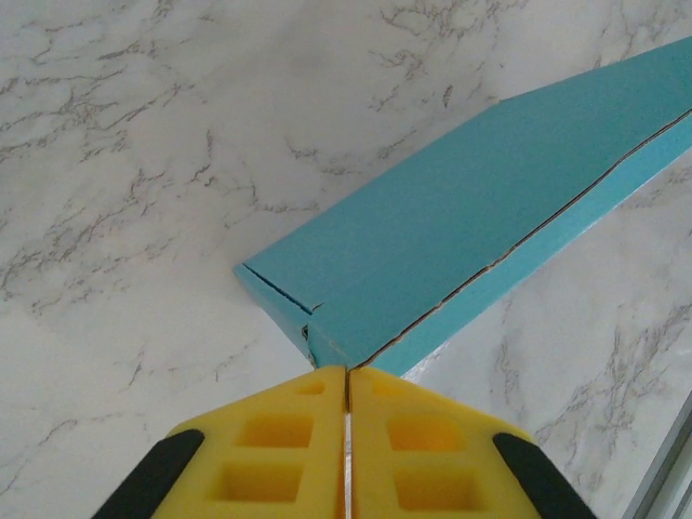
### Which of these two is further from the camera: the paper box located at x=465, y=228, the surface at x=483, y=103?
the surface at x=483, y=103

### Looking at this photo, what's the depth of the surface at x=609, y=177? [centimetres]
I'd estimate 12.0 cm.

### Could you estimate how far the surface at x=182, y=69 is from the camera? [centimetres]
Somewhere near 21.9 cm.

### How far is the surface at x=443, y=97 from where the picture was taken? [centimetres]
Looks like 26.7 cm.

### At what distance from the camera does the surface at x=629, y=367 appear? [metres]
Roughly 0.318 m from the viewpoint.

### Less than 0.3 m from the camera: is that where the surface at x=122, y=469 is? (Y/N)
Y

